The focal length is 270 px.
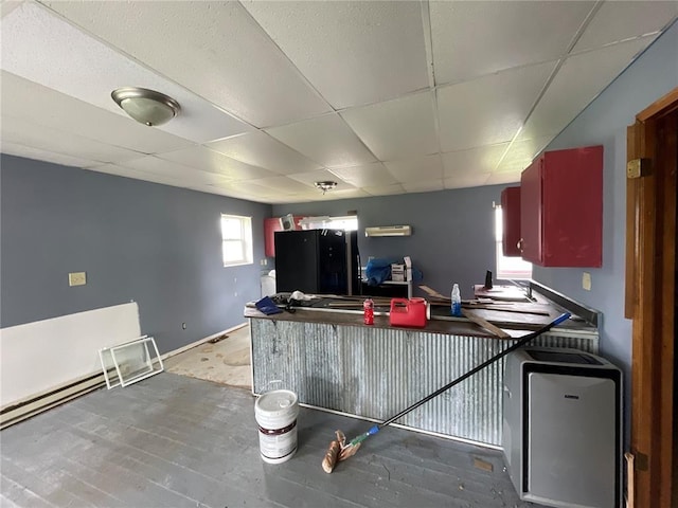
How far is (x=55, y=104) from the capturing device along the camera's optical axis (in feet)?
5.48

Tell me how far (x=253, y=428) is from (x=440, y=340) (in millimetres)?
1706

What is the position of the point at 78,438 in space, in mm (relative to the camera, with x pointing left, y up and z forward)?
(2114, -1503, 2203)

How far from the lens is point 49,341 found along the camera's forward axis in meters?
2.81

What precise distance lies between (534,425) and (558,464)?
23 cm

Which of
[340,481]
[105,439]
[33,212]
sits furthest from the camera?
[33,212]

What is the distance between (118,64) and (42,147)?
1.85m

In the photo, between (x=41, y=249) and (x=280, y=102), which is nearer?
(x=280, y=102)

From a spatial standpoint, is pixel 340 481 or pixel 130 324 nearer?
pixel 340 481

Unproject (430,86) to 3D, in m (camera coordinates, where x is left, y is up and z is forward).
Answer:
(-0.54, 0.98, 1.59)

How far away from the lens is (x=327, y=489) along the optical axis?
167 centimetres

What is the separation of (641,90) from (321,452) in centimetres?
289

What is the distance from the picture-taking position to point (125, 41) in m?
1.18

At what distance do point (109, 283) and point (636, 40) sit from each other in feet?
15.9

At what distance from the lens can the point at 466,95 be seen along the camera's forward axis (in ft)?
5.58

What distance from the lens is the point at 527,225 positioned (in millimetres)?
2105

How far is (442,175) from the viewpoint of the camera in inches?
148

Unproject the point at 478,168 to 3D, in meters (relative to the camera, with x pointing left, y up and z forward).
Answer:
(-1.78, 1.09, 3.47)

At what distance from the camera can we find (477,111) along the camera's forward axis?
1918 millimetres

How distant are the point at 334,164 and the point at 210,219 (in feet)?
8.92

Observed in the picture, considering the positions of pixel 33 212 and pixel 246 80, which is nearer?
pixel 246 80

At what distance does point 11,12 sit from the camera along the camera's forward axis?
103 centimetres

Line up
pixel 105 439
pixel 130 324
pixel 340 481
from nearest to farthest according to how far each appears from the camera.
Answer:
1. pixel 340 481
2. pixel 105 439
3. pixel 130 324
